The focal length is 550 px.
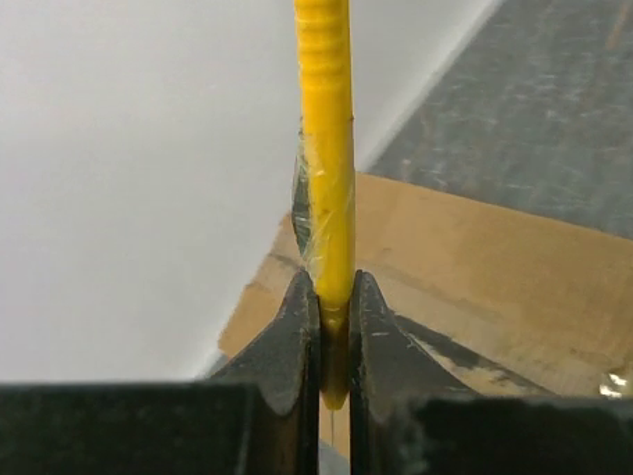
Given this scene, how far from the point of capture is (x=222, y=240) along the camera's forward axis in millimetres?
634

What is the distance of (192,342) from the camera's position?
67.8 cm

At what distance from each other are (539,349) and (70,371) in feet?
1.785

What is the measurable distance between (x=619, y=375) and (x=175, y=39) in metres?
0.465

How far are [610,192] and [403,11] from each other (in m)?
0.315

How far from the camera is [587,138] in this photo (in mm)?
463

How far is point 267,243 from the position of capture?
0.662 m

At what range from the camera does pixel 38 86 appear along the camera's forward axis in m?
0.483

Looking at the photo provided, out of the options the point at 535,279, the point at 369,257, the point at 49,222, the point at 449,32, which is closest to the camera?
the point at 535,279

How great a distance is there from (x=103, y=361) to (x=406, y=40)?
50.7 centimetres

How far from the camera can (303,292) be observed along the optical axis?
12.7 centimetres

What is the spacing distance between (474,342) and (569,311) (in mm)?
47

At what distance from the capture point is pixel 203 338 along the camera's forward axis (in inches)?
26.84

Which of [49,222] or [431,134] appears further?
[431,134]

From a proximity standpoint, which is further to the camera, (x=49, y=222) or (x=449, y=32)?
(x=449, y=32)

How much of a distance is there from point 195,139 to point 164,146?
0.103ft

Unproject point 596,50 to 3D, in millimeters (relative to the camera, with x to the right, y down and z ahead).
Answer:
(267, -178, 497)

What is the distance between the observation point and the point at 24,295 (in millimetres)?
561

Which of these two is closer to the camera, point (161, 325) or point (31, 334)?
point (31, 334)

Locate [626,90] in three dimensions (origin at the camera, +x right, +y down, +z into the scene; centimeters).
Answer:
(27.3, -12.9, 45.7)

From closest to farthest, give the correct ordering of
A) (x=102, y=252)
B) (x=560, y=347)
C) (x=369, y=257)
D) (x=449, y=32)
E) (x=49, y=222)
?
1. (x=560, y=347)
2. (x=369, y=257)
3. (x=49, y=222)
4. (x=102, y=252)
5. (x=449, y=32)

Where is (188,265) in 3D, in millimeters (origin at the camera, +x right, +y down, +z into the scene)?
(-145, 32, 629)

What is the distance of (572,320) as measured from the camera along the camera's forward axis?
231 millimetres
